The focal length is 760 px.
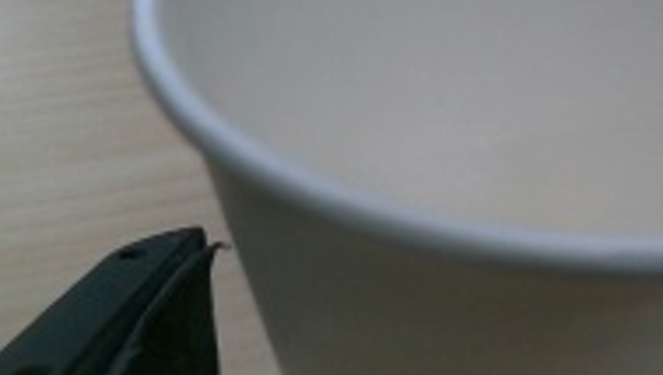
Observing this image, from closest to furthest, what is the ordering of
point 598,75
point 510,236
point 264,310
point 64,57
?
point 510,236
point 264,310
point 598,75
point 64,57

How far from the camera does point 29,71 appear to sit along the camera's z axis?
242 millimetres

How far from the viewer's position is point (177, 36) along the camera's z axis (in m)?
0.076

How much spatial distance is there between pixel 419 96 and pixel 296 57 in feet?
0.071

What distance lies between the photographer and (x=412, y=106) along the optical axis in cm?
11.5

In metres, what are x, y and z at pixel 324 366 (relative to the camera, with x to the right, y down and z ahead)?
(-0.001, 0.017, 0.073)

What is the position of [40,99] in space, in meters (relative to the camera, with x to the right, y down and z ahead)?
(-0.081, -0.025, 0.229)

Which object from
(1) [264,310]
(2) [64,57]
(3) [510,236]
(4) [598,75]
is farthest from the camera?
(2) [64,57]

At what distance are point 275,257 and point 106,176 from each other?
0.146m

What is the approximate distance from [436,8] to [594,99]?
0.027m

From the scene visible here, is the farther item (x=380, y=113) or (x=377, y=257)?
(x=380, y=113)

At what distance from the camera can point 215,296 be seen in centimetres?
16.8

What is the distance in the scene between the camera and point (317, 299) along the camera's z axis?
0.064 meters

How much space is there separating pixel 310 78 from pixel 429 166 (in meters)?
0.026

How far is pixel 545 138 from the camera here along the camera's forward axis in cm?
11.5

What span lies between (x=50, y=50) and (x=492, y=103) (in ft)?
0.582

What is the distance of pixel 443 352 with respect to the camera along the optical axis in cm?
5.9

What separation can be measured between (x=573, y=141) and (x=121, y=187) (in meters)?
0.122

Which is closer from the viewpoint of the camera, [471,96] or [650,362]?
[650,362]

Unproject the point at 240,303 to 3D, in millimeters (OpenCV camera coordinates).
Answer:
(-19, 25, 165)

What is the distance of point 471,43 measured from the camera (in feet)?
0.368

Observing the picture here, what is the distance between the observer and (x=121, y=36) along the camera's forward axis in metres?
0.256
